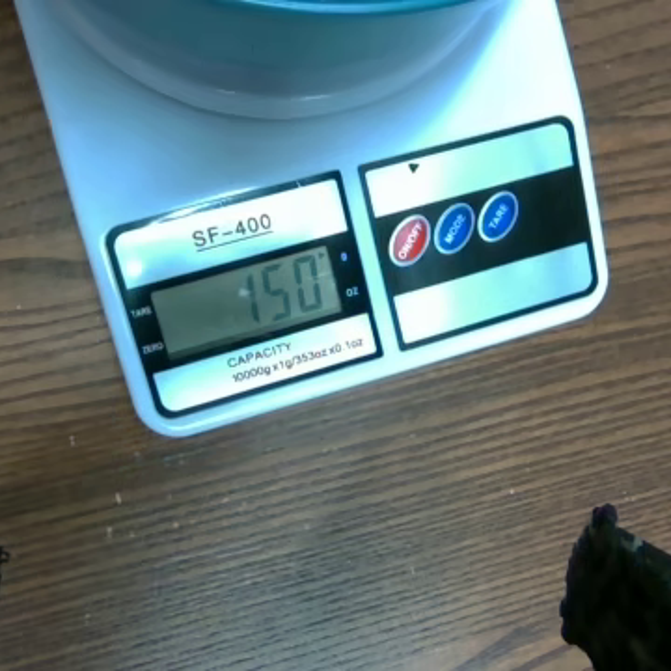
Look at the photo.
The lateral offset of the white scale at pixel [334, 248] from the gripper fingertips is 0.5 inches right.
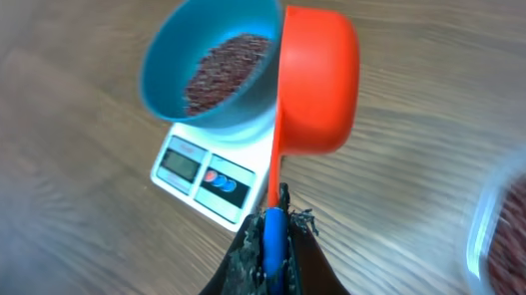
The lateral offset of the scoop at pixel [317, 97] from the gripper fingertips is 0.4 inches right.
